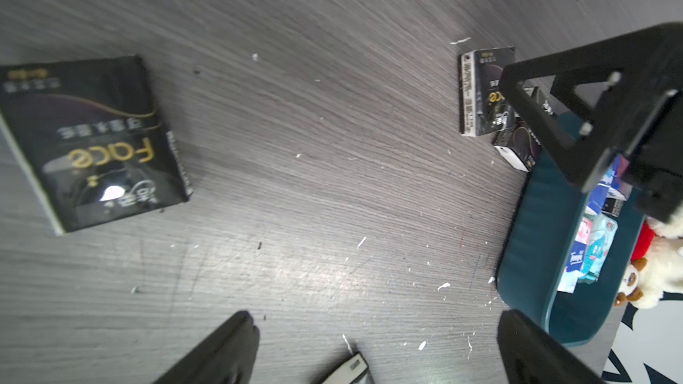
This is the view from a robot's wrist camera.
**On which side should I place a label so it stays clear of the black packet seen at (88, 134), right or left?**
right

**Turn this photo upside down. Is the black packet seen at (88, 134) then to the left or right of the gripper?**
right

